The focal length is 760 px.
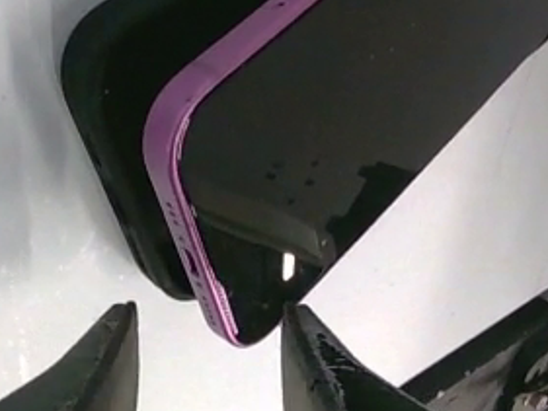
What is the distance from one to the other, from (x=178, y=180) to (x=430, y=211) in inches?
5.96

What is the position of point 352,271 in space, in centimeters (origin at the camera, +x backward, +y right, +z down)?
(-24.7, 2.5, 2.2)

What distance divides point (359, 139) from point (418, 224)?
0.097m

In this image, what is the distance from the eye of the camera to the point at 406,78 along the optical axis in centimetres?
17.8

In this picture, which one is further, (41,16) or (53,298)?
(53,298)

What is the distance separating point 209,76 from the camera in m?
0.124

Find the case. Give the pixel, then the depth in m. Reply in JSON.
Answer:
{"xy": [112, 100], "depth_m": 0.137}

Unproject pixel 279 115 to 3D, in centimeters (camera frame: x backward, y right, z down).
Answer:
(-14.2, 0.1, -1.6)

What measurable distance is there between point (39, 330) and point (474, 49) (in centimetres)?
12.8

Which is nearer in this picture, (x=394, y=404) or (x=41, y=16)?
(x=394, y=404)

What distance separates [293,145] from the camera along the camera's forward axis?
15.0cm

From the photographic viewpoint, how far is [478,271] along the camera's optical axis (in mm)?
319

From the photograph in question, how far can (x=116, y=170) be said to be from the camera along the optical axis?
14.5 centimetres

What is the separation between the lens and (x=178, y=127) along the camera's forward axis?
0.400ft

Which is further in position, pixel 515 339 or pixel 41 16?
pixel 515 339

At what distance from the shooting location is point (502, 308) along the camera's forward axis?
36.0 cm

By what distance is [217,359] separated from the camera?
0.219 meters

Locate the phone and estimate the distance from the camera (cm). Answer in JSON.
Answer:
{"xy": [387, 90], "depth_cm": 17.2}
